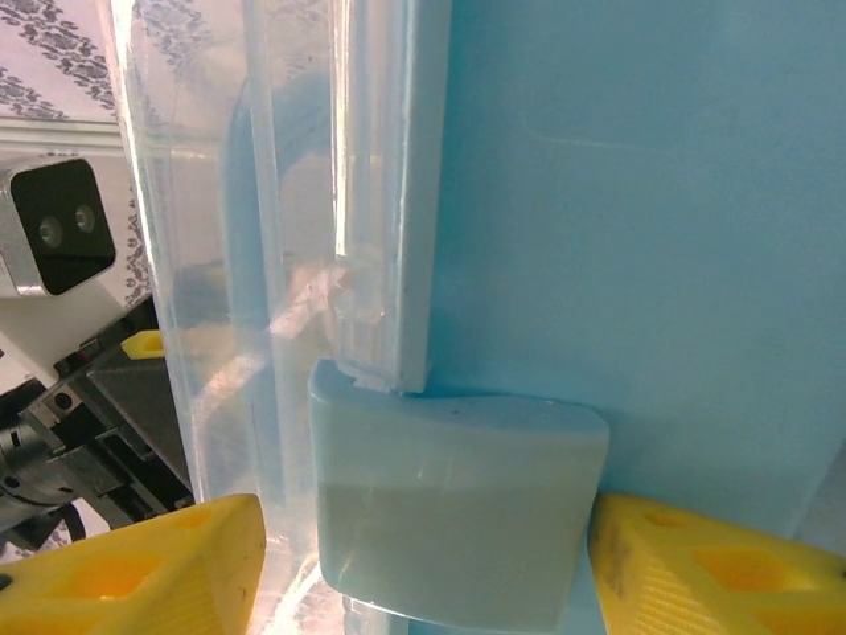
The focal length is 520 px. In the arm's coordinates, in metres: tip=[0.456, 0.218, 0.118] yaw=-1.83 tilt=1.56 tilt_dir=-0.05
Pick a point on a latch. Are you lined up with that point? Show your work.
Latch: pixel (456, 502)
Spot straight below the gripper: (426, 519)
Error right in the picture ≈ 0.014 m
Error up in the picture ≈ -0.006 m (measured in the arm's xy plane; from this camera angle, the point appears above the landing spot)
Picture right, in the arm's axes = (cos(yaw), sin(yaw)) = (cos(-1.83), sin(-1.83)) = (-0.256, -0.967)
Picture up, in the arm's axes = (-sin(yaw), cos(yaw)) = (0.967, -0.256)
Move = error right × picture right + error up × picture up = 0.014 × (-0.256, -0.967) + (-0.006) × (0.967, -0.256) = (-0.009, -0.012) m
Goal = tip + move = (0.456, 0.218) + (-0.009, -0.012) = (0.447, 0.206) m
Length of the move = √((-0.009)² + (-0.012)²) = 0.015 m
Lined up (within 0.02 m)? 0.015 < 0.02, so yes
